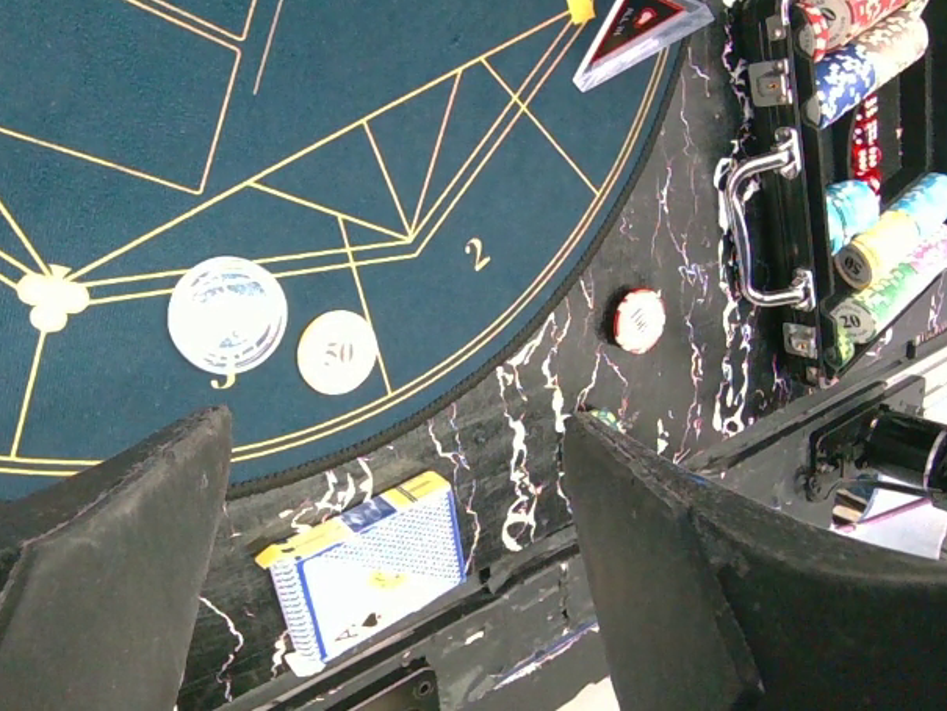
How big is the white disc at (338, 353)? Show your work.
Physical size ≈ 4.0 cm
Endpoints: (338, 310), (338, 393)
Apparent size = 393 − 310 = 83 px
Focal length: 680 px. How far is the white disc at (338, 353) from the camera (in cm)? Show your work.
Distance from the camera = focal length × physical size ÷ apparent size = 680 × 4.0 ÷ 83 = 32.8 cm
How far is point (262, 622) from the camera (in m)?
0.341
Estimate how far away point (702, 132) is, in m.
0.432
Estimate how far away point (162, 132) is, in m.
0.260
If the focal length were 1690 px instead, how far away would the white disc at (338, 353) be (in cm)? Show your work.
Distance from the camera = focal length × physical size ÷ apparent size = 1690 × 4.0 ÷ 83 = 81.4 cm
